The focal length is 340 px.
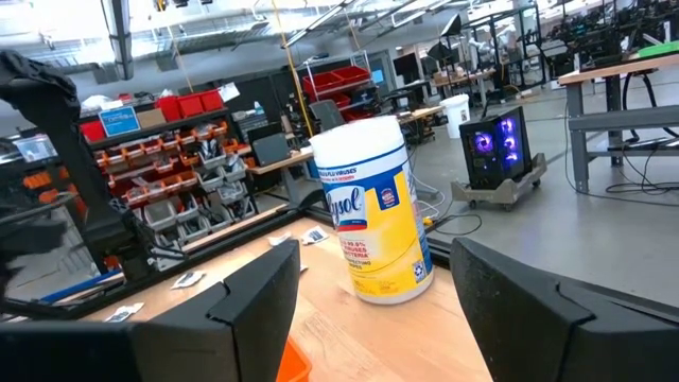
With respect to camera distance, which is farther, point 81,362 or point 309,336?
point 309,336

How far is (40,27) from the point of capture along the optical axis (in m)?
3.779

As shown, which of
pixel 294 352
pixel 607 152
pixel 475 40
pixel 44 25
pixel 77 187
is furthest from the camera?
pixel 475 40

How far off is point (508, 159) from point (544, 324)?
2.610m

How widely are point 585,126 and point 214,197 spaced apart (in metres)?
2.438

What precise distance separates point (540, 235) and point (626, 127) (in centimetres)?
69.0

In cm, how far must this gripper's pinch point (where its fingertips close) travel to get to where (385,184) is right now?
26.4

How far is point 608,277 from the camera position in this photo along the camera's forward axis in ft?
4.878

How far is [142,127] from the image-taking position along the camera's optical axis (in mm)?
2281

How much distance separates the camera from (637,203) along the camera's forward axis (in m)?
1.960

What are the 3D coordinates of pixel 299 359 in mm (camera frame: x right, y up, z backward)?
(-44, -177, -364)

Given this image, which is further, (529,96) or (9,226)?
(529,96)

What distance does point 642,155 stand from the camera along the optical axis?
2022 millimetres

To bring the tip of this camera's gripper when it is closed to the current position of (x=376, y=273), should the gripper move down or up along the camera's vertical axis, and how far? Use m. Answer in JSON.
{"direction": "down", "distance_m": 0.077}

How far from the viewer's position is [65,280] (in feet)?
9.591

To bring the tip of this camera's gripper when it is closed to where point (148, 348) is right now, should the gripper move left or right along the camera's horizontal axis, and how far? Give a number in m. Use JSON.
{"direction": "left", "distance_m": 0.031}

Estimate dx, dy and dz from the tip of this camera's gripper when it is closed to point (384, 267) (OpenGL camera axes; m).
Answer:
(0.040, -0.070, -0.293)

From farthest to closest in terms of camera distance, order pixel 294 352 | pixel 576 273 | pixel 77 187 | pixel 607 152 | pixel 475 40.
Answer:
pixel 475 40 → pixel 607 152 → pixel 576 273 → pixel 77 187 → pixel 294 352

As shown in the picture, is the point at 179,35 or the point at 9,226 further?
the point at 179,35

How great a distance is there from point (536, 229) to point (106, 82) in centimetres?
515.4

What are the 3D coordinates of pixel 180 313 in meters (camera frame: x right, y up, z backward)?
(-0.028, -0.021, -0.060)

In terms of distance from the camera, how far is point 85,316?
637 millimetres

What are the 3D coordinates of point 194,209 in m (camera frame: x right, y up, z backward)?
(-1.104, -0.130, -2.586)

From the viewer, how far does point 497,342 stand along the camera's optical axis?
8.0cm

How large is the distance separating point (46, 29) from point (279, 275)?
17.395 feet

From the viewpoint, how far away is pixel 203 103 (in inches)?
95.75

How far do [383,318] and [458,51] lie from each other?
5.055 m
